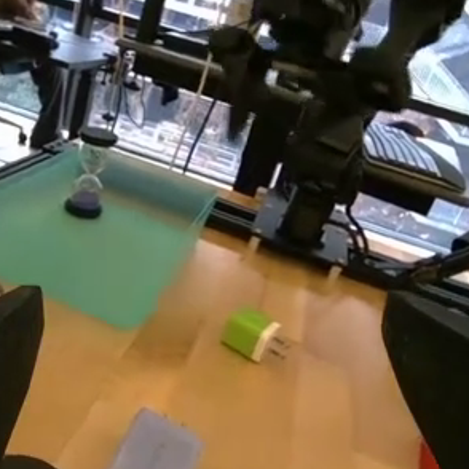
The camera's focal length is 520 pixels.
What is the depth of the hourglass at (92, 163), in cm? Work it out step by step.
True size ≈ 10.8 cm
Edges: (81, 217), (100, 129)
Size in pixels = √((100 − 81)² + (217 − 129)²) = 90 px
Depth = focal length × true size ÷ size in pixels = 520 × 10.8 ÷ 90 = 62.4 cm
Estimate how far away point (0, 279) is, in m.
0.465
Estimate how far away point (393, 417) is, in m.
0.431
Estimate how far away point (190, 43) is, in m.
1.176
